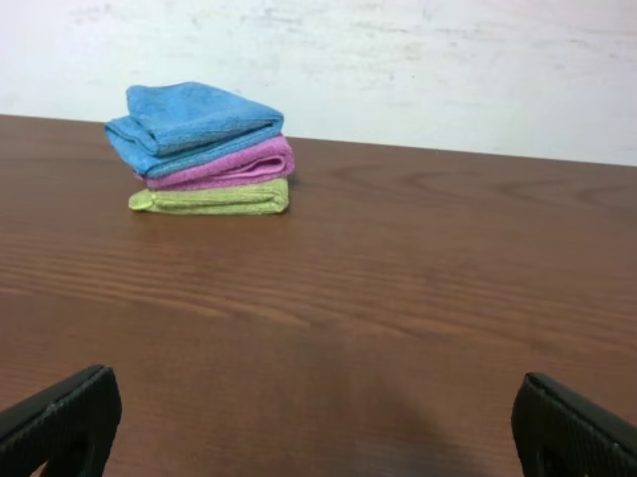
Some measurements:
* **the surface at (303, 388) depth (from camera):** 10.9 in
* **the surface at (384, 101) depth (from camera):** 23.8 in
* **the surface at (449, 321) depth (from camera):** 13.0 in
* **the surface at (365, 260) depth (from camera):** 15.2 in
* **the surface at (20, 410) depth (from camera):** 2.7 in
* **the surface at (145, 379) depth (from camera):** 10.9 in
